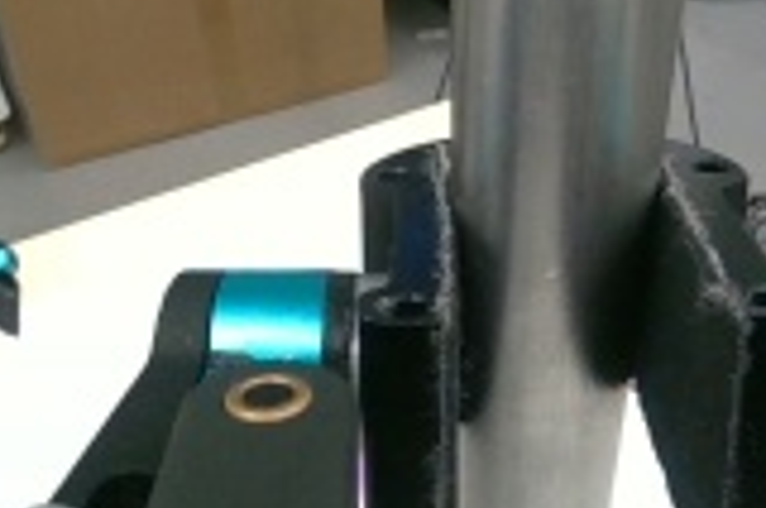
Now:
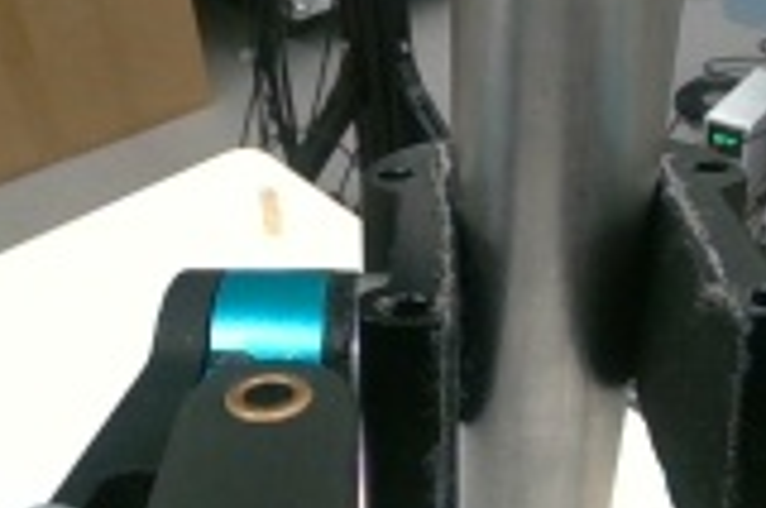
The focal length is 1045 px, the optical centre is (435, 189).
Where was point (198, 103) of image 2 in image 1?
[375, 77]
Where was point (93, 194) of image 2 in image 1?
[270, 153]
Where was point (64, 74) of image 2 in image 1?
[254, 36]
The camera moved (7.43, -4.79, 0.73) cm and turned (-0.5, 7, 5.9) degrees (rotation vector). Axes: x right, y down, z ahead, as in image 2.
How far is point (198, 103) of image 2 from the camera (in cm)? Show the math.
Match in image 1: (375, 77)
Lens distortion: small
With the camera's turn undone = (375, 77) rotated by (0.5, -7, -5.9) degrees = (234, 80)
Parallax in x = 234 - 198 = 36 px
Pixels from centre = 234 - 435 = -201 px
Depth = (focal length · move right - pixels from centre · move ahead) / parallax = (1045 · 7.43 - (-201) · 0.73) / 36 = (7764.35 - (-146.73)) / 36 = 7911.08 / 36 = 219.8 cm
